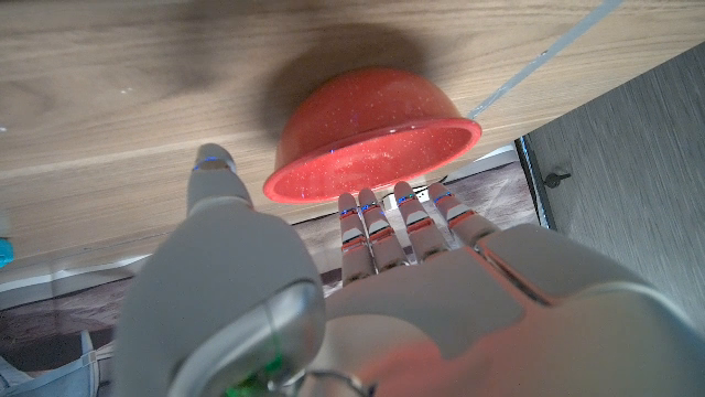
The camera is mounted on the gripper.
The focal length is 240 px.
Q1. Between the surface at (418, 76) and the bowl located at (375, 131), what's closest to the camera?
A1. bowl located at (375, 131)

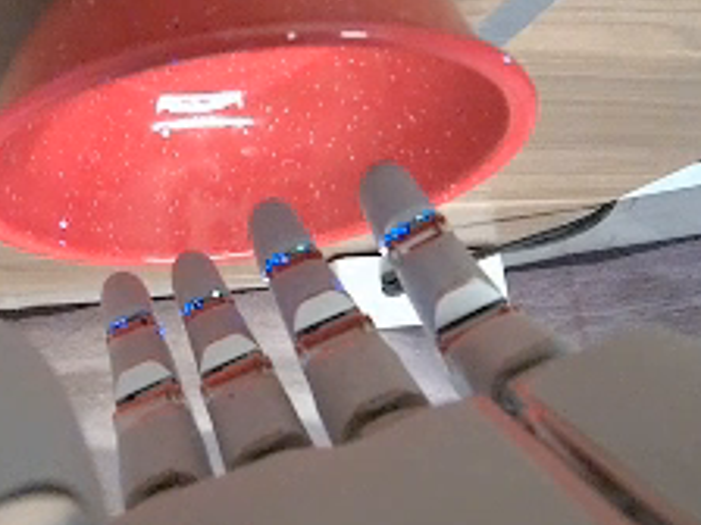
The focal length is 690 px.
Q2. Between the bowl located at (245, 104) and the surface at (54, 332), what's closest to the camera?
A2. bowl located at (245, 104)

